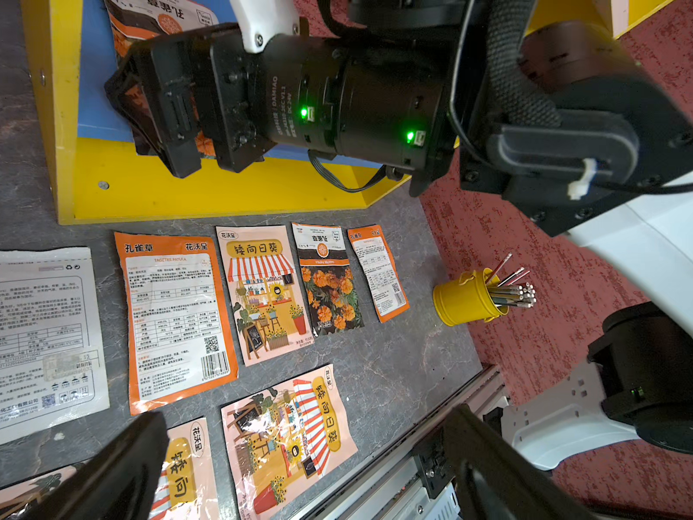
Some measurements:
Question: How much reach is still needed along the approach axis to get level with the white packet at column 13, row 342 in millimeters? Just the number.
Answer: 122

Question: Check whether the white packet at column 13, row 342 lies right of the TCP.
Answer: No

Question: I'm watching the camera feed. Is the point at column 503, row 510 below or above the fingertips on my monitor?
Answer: Below

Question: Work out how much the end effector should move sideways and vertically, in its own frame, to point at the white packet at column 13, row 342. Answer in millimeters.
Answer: 238 to the left, 77 down

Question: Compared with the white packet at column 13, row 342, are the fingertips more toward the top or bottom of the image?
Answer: Bottom

